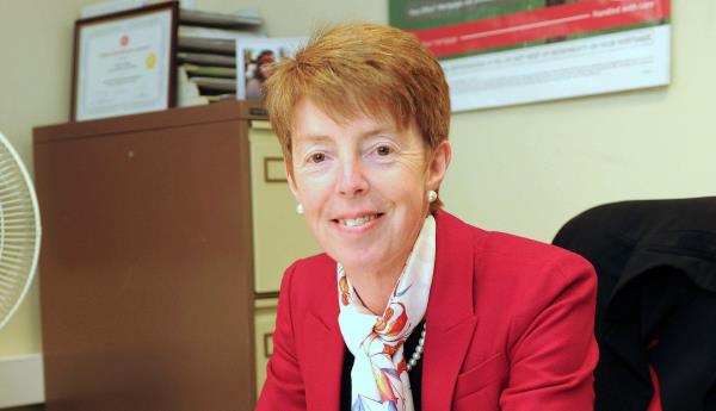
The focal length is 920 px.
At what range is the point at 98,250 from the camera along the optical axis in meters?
2.42

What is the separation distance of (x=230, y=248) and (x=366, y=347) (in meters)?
0.88

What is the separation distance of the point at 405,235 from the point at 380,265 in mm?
56

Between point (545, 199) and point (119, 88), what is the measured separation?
1279 millimetres

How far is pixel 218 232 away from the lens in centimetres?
212

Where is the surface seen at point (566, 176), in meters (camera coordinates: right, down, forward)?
(0.46, -0.06, 2.03)

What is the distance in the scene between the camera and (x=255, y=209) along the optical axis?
208 centimetres

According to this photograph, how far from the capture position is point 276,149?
212 centimetres

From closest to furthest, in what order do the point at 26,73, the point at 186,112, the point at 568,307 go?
the point at 568,307
the point at 186,112
the point at 26,73

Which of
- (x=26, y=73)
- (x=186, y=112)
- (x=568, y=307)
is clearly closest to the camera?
(x=568, y=307)

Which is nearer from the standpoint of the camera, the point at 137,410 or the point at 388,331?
the point at 388,331

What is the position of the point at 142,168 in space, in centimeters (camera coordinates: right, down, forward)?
(-53, -9, 228)

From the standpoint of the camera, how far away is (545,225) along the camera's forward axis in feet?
6.78

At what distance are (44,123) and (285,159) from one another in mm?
1676

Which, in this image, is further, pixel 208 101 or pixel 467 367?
pixel 208 101

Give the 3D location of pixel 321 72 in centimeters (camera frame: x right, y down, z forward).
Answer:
(-5, -17, 121)

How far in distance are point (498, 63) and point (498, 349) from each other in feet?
3.47

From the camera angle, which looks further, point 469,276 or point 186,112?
point 186,112

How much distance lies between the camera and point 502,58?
2.10 meters

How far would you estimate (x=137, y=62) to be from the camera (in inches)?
103

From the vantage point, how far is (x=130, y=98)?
2604 millimetres

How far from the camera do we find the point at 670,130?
1835 millimetres

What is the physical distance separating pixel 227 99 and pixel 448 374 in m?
1.31
